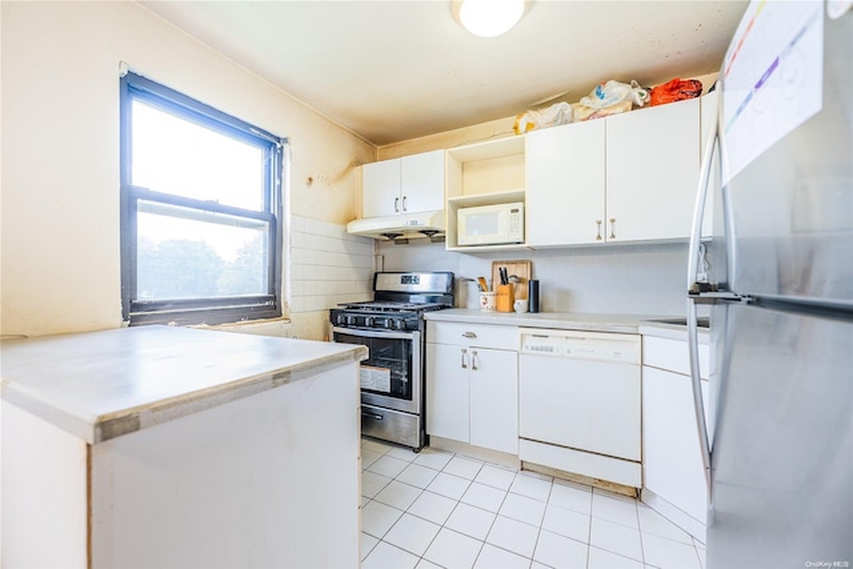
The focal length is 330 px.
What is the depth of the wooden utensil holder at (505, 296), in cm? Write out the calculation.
Edge pixels: (505, 284), (505, 312)
True span ≈ 20.3 cm
Apparent span = 312 - 284 = 28 px
Depth = focal length × true span / apparent span = 330 × 20.3 / 28 = 239.2 cm
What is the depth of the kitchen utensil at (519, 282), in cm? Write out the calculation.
Edge pixels: (491, 277), (532, 277)
True span ≈ 31.2 cm
Apparent span = 532 - 491 = 41 px
Depth = focal length × true span / apparent span = 330 × 31.2 / 41 = 251.1 cm
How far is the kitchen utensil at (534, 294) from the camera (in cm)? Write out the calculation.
Edge pixels: (533, 279), (533, 313)
True span ≈ 23.9 cm
Apparent span = 313 - 279 = 34 px
Depth = focal length × true span / apparent span = 330 × 23.9 / 34 = 232.0 cm
